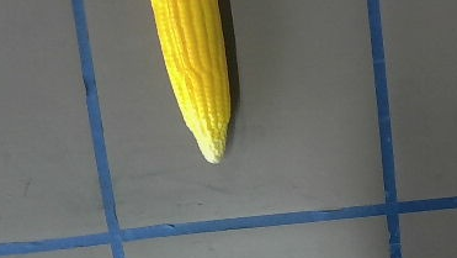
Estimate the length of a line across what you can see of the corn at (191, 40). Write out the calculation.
True span ≈ 4.5 cm
Opposite edges: (162, 46), (222, 34)
Span in the image = √((222 - 162)² + (46 - 34)²) = 61 px
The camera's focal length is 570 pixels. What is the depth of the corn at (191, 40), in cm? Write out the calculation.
Depth = focal length · true span / span in the image = 570 · 4.5 / 61 = 42.0 cm
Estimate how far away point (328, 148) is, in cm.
45.8
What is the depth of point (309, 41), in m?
0.448
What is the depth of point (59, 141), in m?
0.467
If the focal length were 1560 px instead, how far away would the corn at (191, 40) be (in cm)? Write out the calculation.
Depth = focal length · true span / span in the image = 1560 · 4.5 / 61 = 115.1 cm
